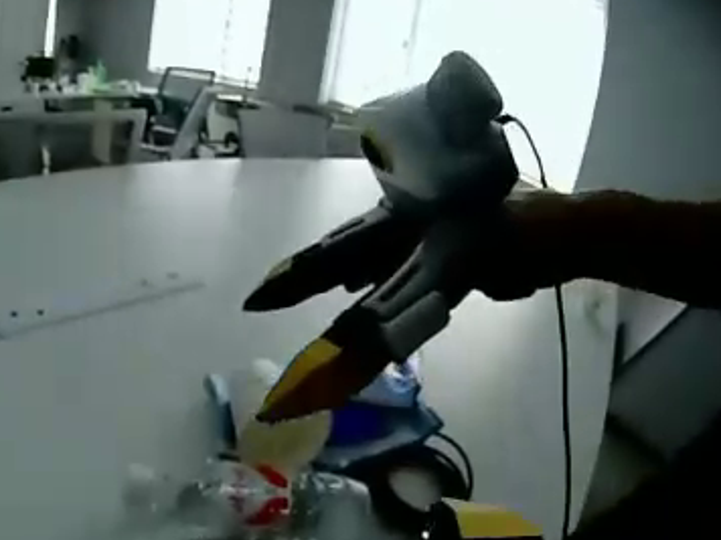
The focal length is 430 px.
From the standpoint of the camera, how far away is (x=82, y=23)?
413.1cm

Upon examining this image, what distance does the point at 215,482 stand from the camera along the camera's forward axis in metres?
0.267

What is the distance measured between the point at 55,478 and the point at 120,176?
70.7 centimetres

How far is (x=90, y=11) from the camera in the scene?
404.9 cm

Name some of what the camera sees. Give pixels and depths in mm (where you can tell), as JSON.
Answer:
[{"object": "tipped paper cup", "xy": [288, 439], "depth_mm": 303}, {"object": "long white power strip", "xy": [96, 302], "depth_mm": 427}, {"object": "clear water bottle", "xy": [258, 504]}, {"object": "coiled black cable", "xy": [410, 486]}, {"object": "blue tissue pack", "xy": [385, 413], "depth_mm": 387}]

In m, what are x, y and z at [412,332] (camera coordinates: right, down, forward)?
(0.023, 0.027, 0.189)

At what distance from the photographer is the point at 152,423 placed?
31.5 cm

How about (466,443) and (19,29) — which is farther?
(19,29)

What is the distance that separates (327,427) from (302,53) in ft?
10.372

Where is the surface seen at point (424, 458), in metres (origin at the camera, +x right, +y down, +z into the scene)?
(0.066, 0.167, 0.365)

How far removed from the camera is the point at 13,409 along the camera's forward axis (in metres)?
0.268

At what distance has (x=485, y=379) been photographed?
0.546 metres

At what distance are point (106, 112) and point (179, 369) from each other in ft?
3.271

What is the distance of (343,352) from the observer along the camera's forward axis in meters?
0.188

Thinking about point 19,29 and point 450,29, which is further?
point 19,29

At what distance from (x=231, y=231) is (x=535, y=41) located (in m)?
2.218

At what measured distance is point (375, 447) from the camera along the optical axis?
35.0 centimetres

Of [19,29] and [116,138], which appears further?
[19,29]
